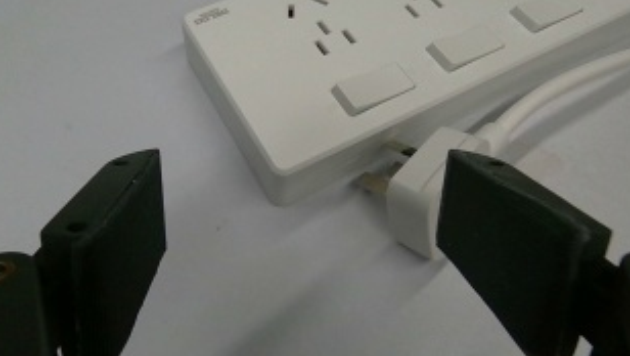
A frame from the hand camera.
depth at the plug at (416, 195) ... 5.5 in.
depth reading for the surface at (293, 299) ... 6.1 in.
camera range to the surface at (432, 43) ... 7.1 in.
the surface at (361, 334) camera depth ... 6.0 in.
